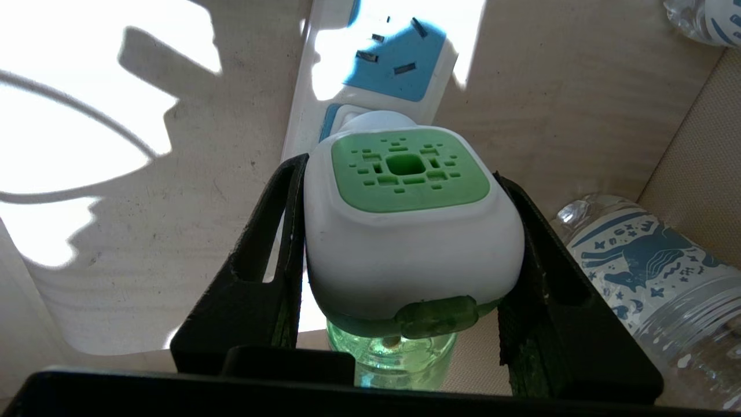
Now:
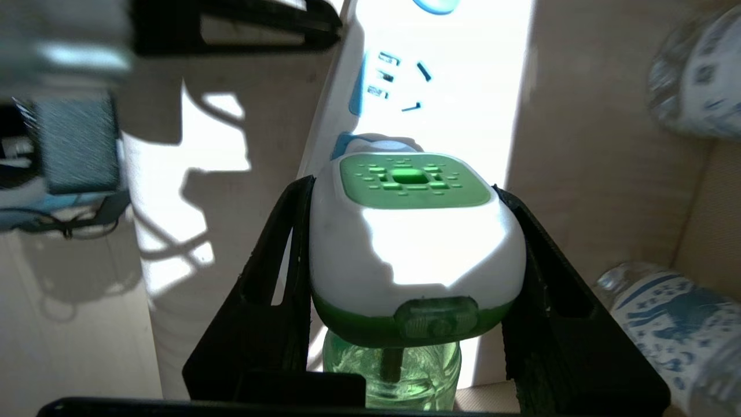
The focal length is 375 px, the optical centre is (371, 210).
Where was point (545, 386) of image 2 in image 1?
on the gripper
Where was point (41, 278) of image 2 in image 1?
out of view
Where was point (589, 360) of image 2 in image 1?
on the gripper
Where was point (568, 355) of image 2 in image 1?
on the gripper
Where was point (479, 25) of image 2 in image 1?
out of view
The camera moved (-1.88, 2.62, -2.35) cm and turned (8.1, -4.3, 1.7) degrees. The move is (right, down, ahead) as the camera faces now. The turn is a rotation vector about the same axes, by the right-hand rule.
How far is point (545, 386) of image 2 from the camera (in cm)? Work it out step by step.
Same point in image 1: it moves with the camera, so can't triangulate
Depth ≈ 7.3 cm
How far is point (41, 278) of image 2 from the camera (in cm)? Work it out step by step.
Same point in image 1: out of view, so can't triangulate
Depth ≈ 95.3 cm
